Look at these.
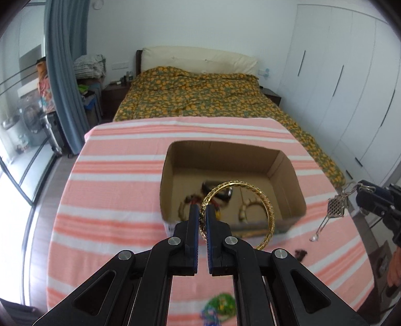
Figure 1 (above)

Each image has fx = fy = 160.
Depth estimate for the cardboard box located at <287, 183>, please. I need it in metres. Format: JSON {"answer_m": 0.36}
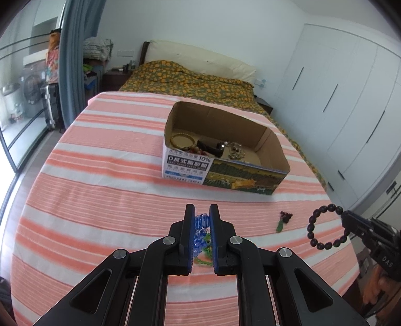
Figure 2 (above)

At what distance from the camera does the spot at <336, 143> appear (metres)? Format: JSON {"answer_m": 1.49}
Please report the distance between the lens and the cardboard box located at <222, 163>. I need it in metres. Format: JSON {"answer_m": 0.30}
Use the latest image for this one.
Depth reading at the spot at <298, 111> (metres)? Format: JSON {"answer_m": 2.11}
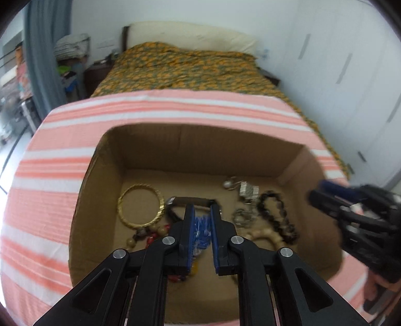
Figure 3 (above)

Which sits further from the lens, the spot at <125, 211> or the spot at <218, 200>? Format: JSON {"answer": "spot at <218, 200>"}
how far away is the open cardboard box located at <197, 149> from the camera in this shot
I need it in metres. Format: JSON {"answer_m": 0.22}
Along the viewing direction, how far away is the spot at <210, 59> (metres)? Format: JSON {"answer_m": 1.59}
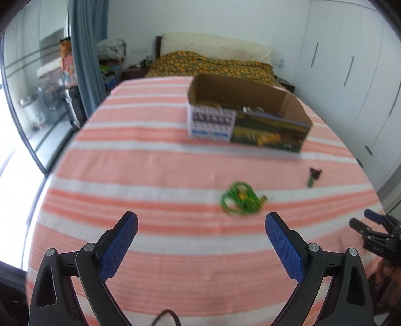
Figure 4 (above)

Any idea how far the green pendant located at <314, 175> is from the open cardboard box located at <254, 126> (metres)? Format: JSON {"answer_m": 0.18}
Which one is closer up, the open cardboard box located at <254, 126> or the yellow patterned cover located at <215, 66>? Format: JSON {"answer": "open cardboard box"}
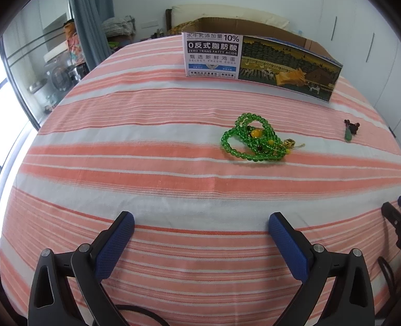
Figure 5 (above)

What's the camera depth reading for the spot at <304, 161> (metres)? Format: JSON {"answer_m": 0.14}
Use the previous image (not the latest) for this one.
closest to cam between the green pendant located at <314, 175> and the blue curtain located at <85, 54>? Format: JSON {"answer": "green pendant"}
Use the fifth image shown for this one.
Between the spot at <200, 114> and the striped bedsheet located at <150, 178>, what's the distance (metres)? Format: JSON {"answer_m": 0.09}
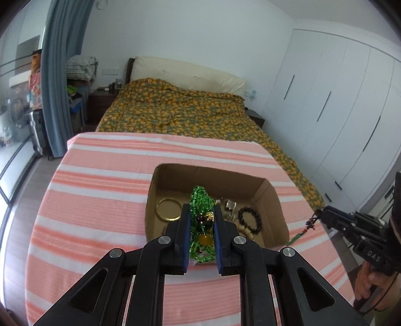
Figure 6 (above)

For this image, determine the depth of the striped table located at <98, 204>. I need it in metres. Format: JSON {"answer_m": 0.32}
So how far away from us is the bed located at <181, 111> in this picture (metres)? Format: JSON {"answer_m": 1.70}
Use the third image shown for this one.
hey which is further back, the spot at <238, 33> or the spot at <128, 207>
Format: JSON {"answer": "spot at <238, 33>"}
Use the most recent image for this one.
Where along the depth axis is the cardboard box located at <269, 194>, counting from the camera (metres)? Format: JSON {"answer_m": 0.40}
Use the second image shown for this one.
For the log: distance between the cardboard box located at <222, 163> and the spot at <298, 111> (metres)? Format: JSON {"answer_m": 2.51}
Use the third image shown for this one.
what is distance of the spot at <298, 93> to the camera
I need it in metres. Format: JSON {"answer_m": 1.89}
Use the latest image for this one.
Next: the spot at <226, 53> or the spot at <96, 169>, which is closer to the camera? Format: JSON {"answer": "spot at <96, 169>"}
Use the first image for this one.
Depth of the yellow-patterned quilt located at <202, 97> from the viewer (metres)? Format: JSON {"answer_m": 1.57}
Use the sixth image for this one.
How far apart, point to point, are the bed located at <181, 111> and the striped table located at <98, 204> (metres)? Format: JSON {"answer_m": 1.54}
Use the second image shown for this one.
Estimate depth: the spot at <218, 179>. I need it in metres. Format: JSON {"answer_m": 0.33}
